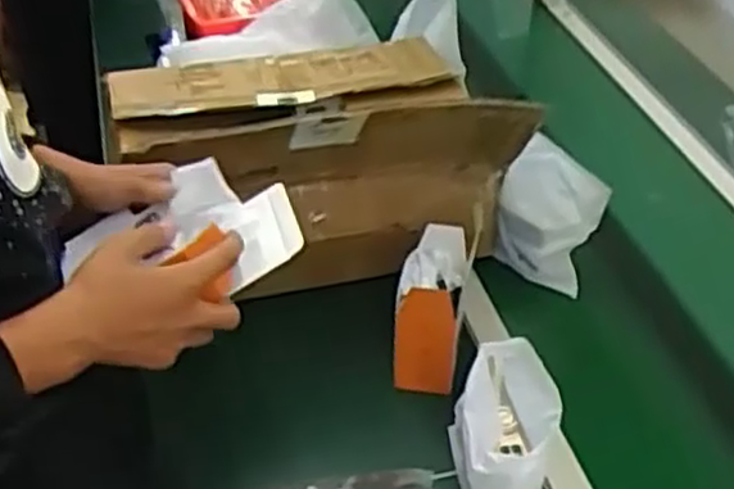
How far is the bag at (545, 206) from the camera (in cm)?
111.0
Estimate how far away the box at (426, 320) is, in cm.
99.0
